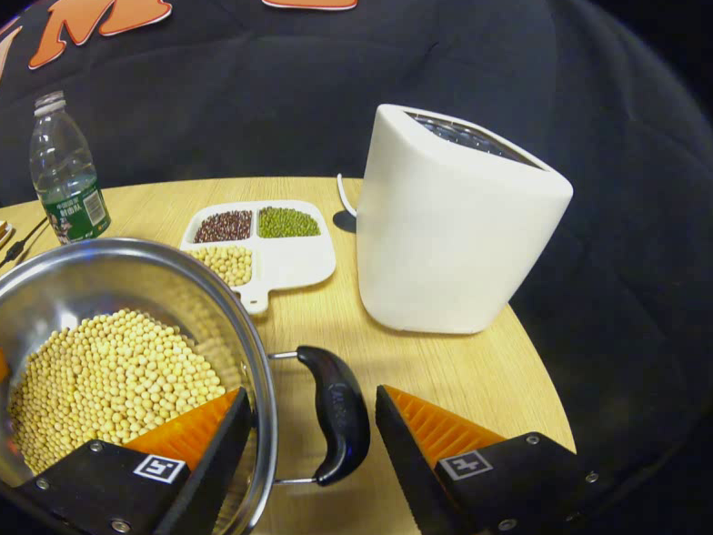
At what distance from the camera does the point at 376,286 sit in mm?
207

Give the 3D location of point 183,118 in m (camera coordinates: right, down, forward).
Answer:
(-0.299, -0.309, 0.392)

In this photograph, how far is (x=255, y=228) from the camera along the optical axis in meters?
0.300

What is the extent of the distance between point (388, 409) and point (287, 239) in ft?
0.718

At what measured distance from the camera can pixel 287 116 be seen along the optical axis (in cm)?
44.4

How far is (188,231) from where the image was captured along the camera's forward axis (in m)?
0.279

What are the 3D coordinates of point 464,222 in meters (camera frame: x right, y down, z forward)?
(0.062, -0.028, 0.156)

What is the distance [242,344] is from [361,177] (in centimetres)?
50.0

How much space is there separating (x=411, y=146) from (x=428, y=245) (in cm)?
6.6

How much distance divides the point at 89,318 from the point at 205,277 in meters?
0.139

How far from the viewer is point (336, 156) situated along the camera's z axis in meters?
0.519

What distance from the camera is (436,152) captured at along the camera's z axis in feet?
0.455

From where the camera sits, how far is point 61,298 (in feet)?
0.477

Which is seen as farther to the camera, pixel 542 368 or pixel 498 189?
pixel 542 368

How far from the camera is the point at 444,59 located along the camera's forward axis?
1.288ft

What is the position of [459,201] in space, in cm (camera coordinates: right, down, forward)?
(5.7, -4.0, 14.8)

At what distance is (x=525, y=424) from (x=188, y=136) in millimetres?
646

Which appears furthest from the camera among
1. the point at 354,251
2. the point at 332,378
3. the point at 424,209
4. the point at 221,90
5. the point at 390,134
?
the point at 221,90

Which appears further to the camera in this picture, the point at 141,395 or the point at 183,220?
the point at 183,220

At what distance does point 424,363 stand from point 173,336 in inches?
7.33

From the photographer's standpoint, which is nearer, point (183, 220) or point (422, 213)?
point (422, 213)

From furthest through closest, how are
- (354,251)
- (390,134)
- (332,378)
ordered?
(354,251), (390,134), (332,378)

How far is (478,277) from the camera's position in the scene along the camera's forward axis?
7.17 inches
